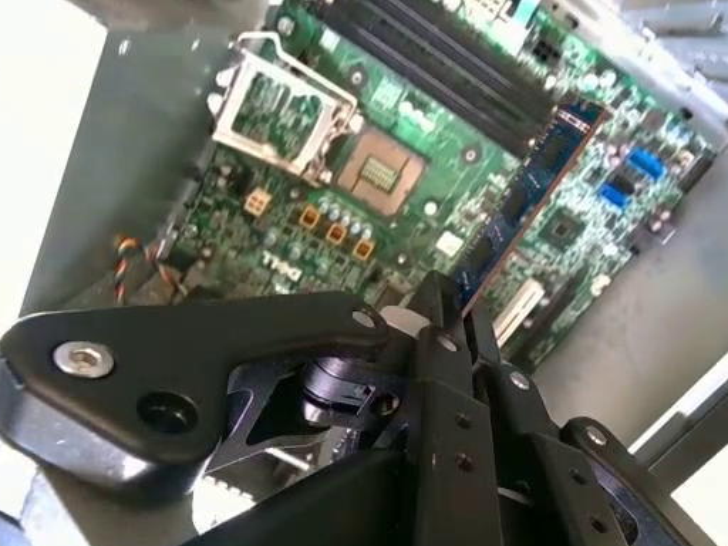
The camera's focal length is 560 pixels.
At what distance from the camera does the processor chip at column 383, row 171 appear?
A: 326 mm B: 572 mm
A: 326 mm
Give your best guess for how wide the processor chip at column 383, row 171 is.
A: 21 mm B: 40 mm
B: 40 mm
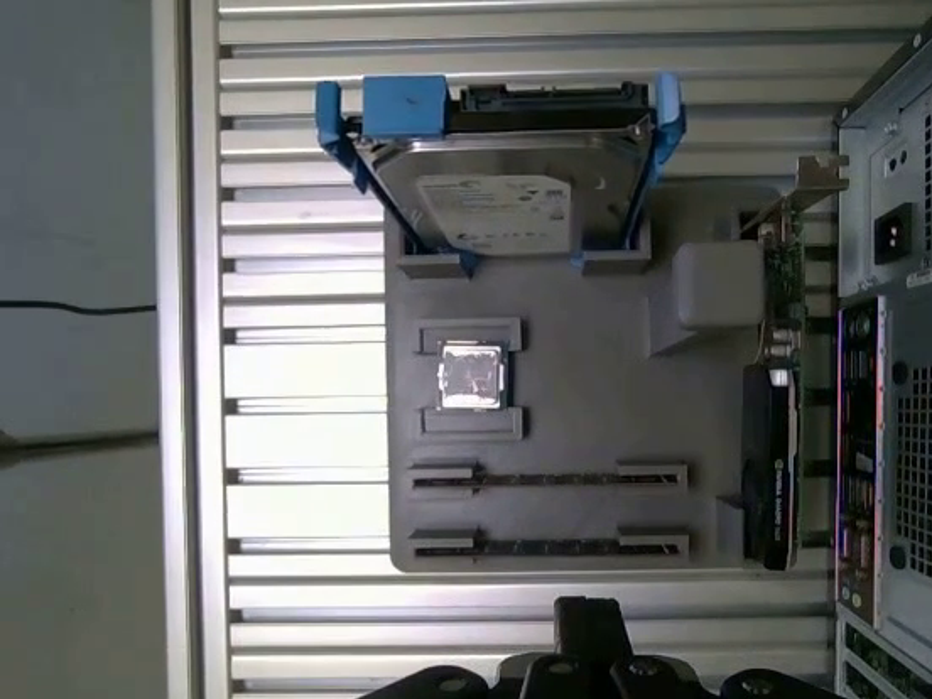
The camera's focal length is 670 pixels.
At what distance from the camera does the small square silver processor chip at column 470, row 367 appear?
A: 165 mm B: 78 mm C: 349 mm
C: 349 mm
Give your best guess for how wide the small square silver processor chip at column 470, row 367 is.
A: 71 mm B: 35 mm
B: 35 mm
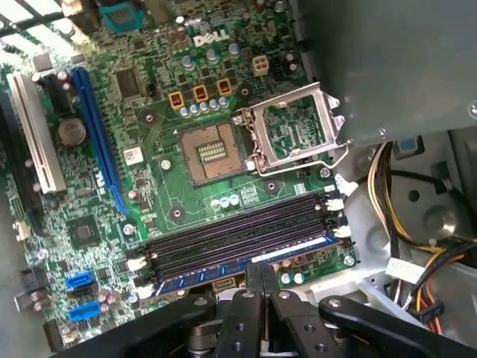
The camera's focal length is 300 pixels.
At what distance from the camera does the processor chip at column 211, row 148 appear?
A: 223 mm B: 140 mm
A: 223 mm
